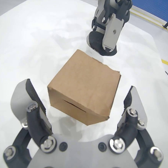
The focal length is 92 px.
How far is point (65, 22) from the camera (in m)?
0.312
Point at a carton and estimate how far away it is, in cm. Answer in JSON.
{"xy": [89, 79], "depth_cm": 12.3}
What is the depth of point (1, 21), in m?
0.237
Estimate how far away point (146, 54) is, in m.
0.367
